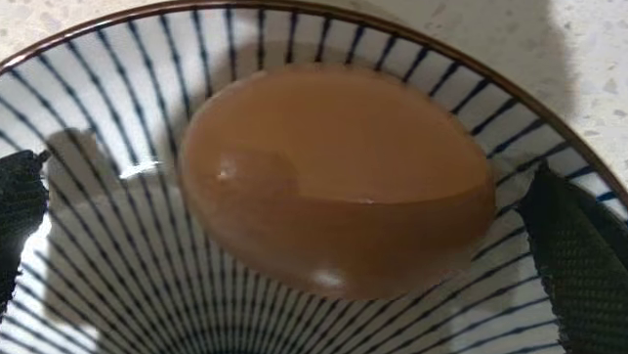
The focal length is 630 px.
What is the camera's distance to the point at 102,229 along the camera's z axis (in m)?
0.14

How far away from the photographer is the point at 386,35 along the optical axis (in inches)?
5.00

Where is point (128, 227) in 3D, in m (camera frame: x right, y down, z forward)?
(-0.043, 0.012, 0.140)

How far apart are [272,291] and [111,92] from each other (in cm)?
5.7

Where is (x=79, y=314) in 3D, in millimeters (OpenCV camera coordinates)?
(-55, 32, 140)

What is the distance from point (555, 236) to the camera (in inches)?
4.57

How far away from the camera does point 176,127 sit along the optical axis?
0.445 ft

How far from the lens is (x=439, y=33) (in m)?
0.16

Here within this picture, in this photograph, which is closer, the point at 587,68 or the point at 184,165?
the point at 184,165

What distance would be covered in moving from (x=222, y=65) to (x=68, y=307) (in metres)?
0.07

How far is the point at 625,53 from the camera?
0.522 ft

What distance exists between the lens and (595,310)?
102mm

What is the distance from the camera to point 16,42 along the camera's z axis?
148 mm

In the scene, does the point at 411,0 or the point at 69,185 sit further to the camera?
the point at 411,0

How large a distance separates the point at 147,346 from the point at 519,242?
0.09 m

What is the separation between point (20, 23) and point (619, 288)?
0.14 m

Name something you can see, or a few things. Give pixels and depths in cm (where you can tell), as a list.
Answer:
- egg (339, 180)
- blue-and-white striped plate (16, 116): 12.7 cm
